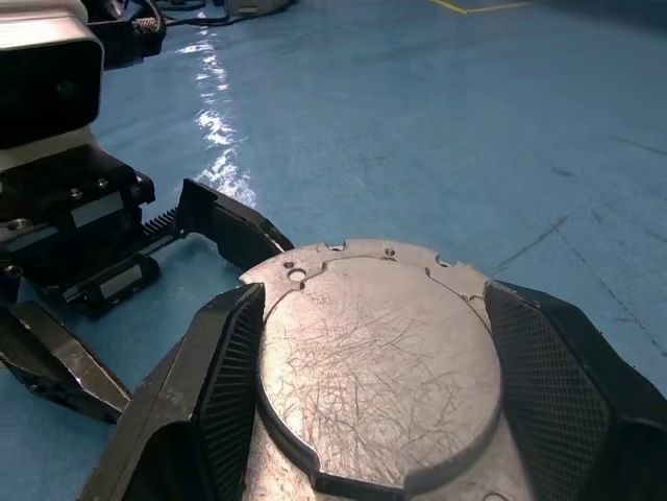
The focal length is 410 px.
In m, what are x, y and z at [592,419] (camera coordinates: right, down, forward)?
(0.040, 0.025, 0.062)

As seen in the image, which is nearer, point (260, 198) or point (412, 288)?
point (412, 288)

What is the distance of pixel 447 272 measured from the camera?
11.7 cm

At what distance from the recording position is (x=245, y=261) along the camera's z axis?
17.7 cm

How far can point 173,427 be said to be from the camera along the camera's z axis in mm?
60

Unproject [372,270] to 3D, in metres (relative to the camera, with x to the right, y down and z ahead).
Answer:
(0.012, 0.005, 0.114)

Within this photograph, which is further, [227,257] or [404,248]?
[227,257]

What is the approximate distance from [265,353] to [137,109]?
0.346 m

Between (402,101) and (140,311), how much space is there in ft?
0.832

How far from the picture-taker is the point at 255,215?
0.554ft

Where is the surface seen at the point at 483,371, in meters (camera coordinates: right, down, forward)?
(0.033, 0.026, 0.089)

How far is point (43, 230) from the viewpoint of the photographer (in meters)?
0.139

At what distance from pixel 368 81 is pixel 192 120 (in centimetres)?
15.9

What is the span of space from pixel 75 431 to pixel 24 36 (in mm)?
122

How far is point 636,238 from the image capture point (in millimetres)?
188

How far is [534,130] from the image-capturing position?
27.9cm

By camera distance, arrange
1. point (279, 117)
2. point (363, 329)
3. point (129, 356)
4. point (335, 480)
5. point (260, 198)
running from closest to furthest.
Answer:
point (335, 480)
point (363, 329)
point (129, 356)
point (260, 198)
point (279, 117)

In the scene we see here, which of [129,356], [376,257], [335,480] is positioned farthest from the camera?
[129,356]

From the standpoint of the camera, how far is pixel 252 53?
46.7 cm

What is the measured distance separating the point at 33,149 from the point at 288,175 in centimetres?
13.5

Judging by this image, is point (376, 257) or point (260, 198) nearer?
point (376, 257)

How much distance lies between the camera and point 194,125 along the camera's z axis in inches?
12.71

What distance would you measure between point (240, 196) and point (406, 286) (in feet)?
0.509
